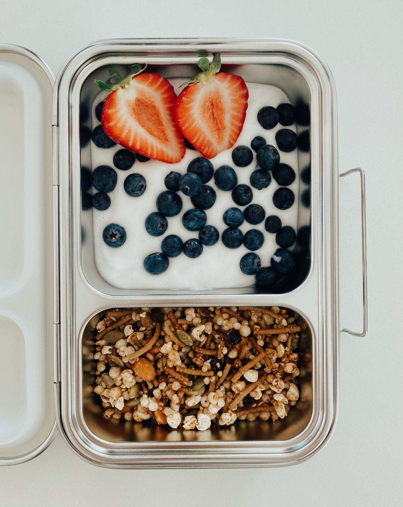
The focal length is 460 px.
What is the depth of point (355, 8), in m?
0.259
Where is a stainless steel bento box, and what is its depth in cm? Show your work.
Position in the image: (102, 295)
Edges: (197, 465), (209, 42)
Size in pixels = sqrt((209 - 197)**2 + (465 - 42)**2) = 423 px
True size ~ 20.7 cm
Distance from the camera = focal length * true size / size in pixels = 460 * 20.7 / 423 = 22.5 cm
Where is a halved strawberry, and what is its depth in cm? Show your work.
Position in the image: (212, 108)
Edges: (206, 157), (218, 52)
Size in pixels = sqrt((218 - 206)**2 + (157 - 52)**2) = 106 px
True size ~ 5.1 cm
Distance from the camera = focal length * true size / size in pixels = 460 * 5.1 / 106 = 22.1 cm
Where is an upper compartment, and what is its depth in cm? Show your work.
Position in the image: (91, 156)
Edges: (75, 258), (314, 83)
Size in pixels = sqrt((314 - 75)**2 + (258 - 83)**2) = 296 px
True size ~ 15.0 cm
Distance from the camera = focal length * true size / size in pixels = 460 * 15.0 / 296 = 23.3 cm
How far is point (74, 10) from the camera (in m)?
0.253
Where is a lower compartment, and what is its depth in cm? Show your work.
Position in the image: (216, 430)
Edges: (82, 402), (311, 386)
Size in pixels = sqrt((311 - 82)**2 + (402 - 386)**2) = 230 px
True size ~ 11.8 cm
Distance from the camera = focal length * true size / size in pixels = 460 * 11.8 / 230 = 23.6 cm
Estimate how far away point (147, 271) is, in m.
0.235
